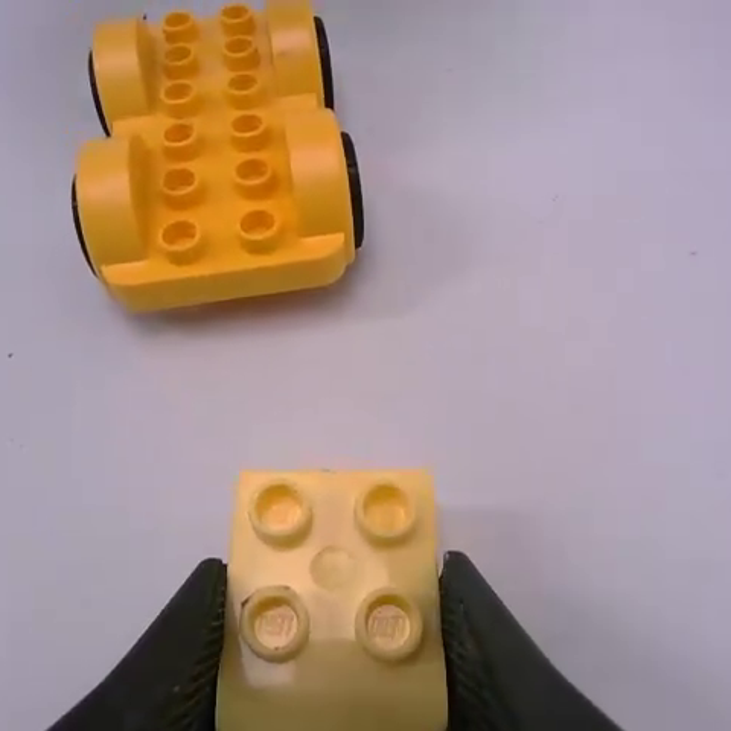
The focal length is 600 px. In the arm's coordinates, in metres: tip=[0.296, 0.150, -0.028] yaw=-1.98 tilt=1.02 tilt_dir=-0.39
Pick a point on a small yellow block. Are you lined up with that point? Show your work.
Small yellow block: at (332, 676)
Spot straight below the gripper: (330, 591)
Error right in the picture: about 0.001 m
Error up in the picture: about -0.013 m
Picture right, in the arm's axes = (cos(yaw), sin(yaw)) = (cos(-1.98), sin(-1.98)) = (-0.398, -0.917)
Picture up, in the arm's axes = (-sin(yaw), cos(yaw)) = (0.917, -0.398)
Move = error right * picture right + error up * picture up = 0.001 * (-0.398, -0.917) + (-0.013) * (0.917, -0.398) = (-0.012, 0.004) m
Goal = tip + move = (0.296, 0.150) + (-0.012, 0.004) = (0.284, 0.154) m
Length of the move = sqrt((-0.012)^2 + 0.004^2) = 0.013 m
Lined up (within 0.02 m)? 0.013 < 0.02, so yes
